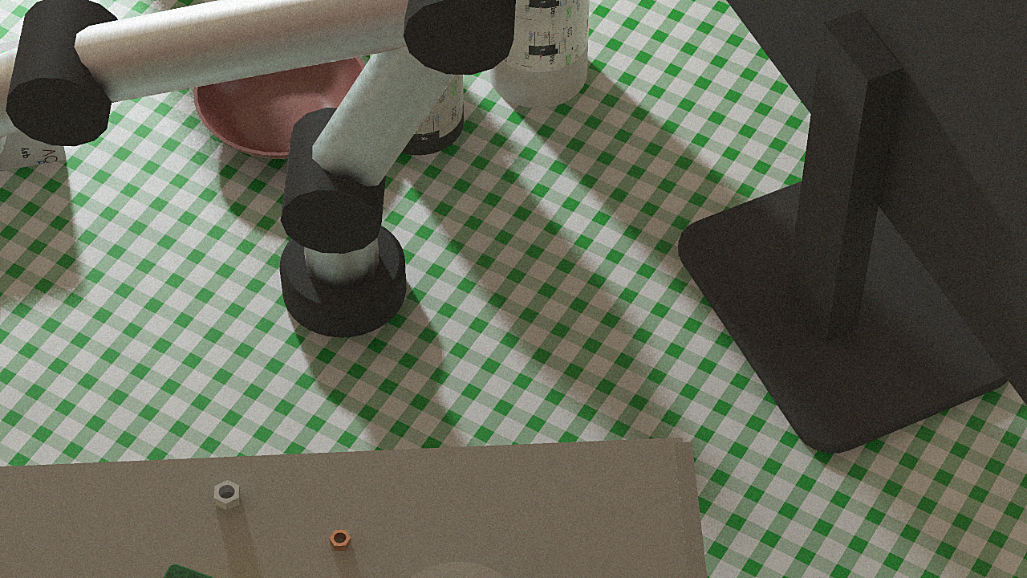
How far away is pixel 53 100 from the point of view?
1.676 metres

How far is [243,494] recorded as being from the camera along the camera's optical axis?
4.427ft

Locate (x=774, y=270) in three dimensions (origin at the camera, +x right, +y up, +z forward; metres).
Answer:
(0.187, 0.014, 1.851)

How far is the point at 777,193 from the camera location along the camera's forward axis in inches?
74.60

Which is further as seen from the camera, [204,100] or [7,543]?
[204,100]

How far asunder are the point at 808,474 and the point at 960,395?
124mm

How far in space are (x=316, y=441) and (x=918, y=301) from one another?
1.437ft

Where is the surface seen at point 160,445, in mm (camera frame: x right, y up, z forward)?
(-242, -108, 1769)

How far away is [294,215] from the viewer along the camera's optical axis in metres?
1.728

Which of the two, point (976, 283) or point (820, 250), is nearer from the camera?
point (976, 283)

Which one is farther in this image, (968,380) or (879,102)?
(968,380)

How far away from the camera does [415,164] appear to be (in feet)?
6.317

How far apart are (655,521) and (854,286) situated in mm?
480

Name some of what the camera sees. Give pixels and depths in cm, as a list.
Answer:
- monitor (936, 175): 161.7 cm

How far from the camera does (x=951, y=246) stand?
1633 mm

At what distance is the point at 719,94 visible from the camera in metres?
1.968

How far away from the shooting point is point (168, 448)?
1.768m

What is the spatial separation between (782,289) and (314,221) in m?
0.346
